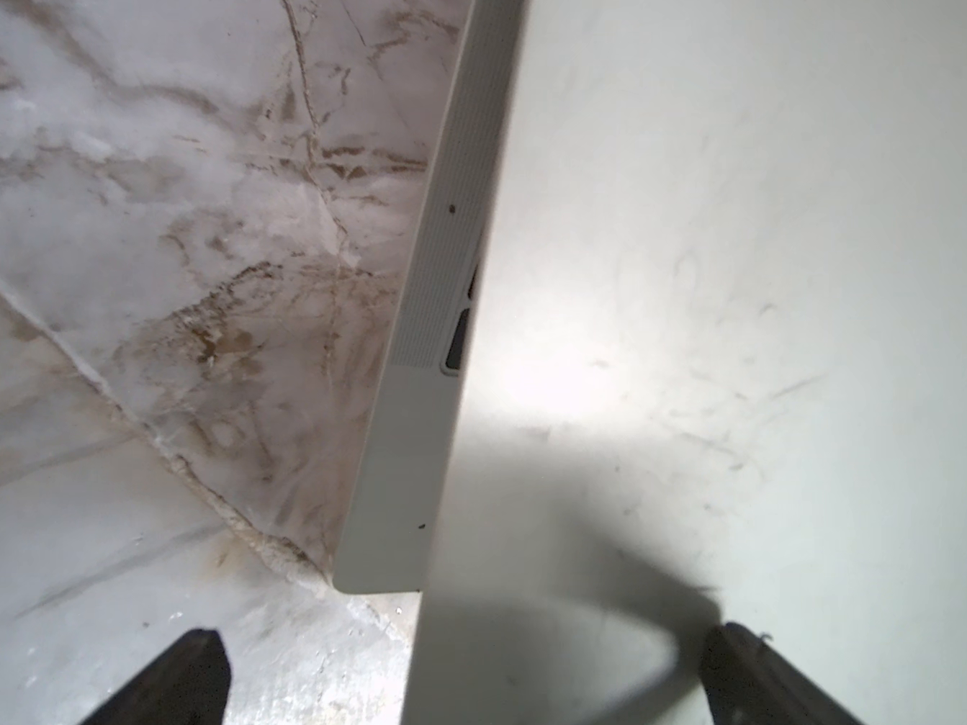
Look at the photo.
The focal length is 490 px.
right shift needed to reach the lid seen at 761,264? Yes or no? yes
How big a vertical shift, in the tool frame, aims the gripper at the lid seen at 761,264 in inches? Move 2.7 inches up.
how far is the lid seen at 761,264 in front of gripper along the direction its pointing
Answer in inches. Looks like 0.6 inches.
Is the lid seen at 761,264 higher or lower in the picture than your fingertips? In the picture, the lid seen at 761,264 appears higher than the fingertips.
